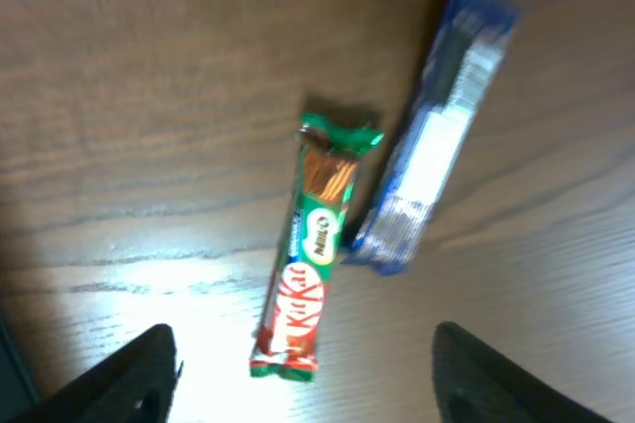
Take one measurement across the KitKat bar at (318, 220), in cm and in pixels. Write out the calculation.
Physical size ~ 13.8 cm
Opposite edges: (280, 377), (342, 126)
Size in pixels = sqrt((342 - 280)**2 + (377 - 126)**2) = 259 px
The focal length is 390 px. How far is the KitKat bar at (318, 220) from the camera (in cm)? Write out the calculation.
Distance = focal length * physical size / size in pixels = 390 * 13.8 / 259 = 20.8 cm
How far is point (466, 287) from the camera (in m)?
0.222
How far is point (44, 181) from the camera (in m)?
0.188
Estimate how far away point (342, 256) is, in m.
0.210
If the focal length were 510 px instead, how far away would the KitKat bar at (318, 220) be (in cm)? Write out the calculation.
Distance = focal length * physical size / size in pixels = 510 * 13.8 / 259 = 27.2 cm
